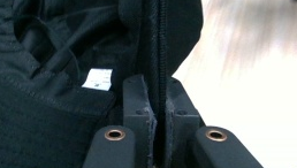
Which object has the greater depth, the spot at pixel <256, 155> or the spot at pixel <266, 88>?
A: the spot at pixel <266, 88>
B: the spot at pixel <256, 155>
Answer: A
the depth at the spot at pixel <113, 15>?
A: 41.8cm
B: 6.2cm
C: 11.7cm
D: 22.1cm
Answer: D
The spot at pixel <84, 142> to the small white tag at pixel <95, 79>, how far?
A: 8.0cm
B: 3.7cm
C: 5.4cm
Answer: C
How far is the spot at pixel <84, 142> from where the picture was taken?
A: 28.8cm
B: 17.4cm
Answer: B
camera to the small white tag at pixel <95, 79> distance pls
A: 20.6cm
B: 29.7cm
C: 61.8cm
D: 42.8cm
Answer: A
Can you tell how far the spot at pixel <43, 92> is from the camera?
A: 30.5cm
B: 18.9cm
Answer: B
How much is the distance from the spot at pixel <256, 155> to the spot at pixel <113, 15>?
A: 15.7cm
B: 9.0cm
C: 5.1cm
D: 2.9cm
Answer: A
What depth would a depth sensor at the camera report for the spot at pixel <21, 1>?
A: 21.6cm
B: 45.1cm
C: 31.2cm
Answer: A
